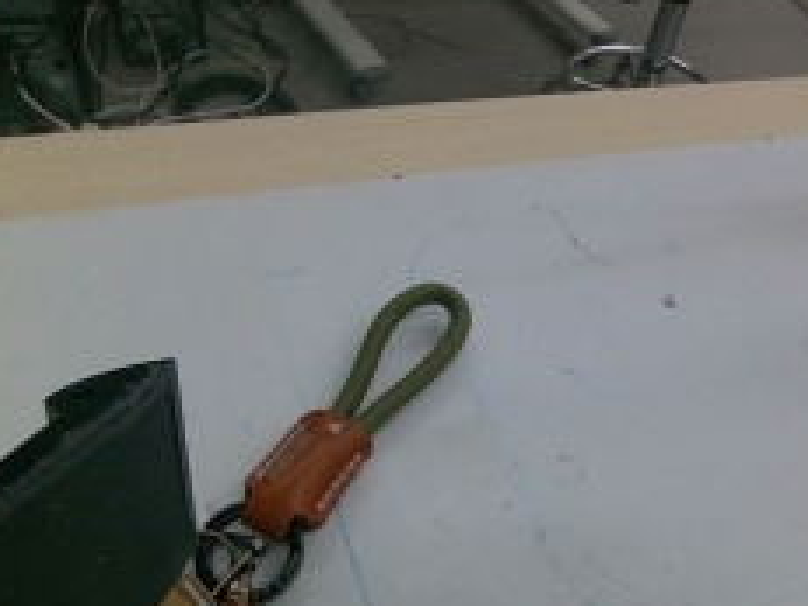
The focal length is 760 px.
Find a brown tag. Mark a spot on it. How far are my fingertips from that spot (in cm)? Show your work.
Where the fingertips would meet: pixel (540, 400), depth ≈ 11.4 cm
Brown tag: pixel (299, 481), depth ≈ 20.3 cm
Ahead = object depth - fingertip depth = 20.3 - 11.4 = 8.9 cm
Right of the fingertips ≈ -5.7 cm
Down from the fingertips ≈ 2.8 cm
Distance = √(ahead² + right² + down²) = √(8.9² + (-5.7)² + 2.8²) = 10.9 cm
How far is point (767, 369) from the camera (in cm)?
27.7
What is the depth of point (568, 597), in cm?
20.8
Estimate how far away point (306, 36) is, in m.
1.61
